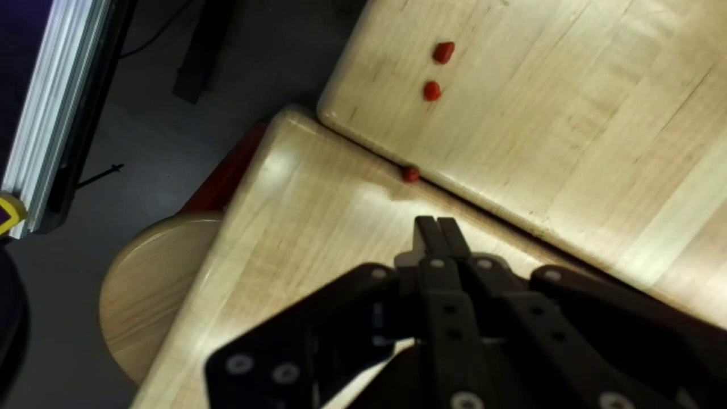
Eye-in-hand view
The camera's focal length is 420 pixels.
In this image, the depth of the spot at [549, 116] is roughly 20 cm.
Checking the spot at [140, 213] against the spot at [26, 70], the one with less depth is the spot at [26, 70].
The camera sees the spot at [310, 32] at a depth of 112 cm.
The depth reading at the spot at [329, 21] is 112 cm.
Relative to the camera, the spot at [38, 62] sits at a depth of 32 cm.
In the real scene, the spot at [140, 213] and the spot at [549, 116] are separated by 133 cm, point to point.
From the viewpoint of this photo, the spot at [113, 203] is 127 cm away.
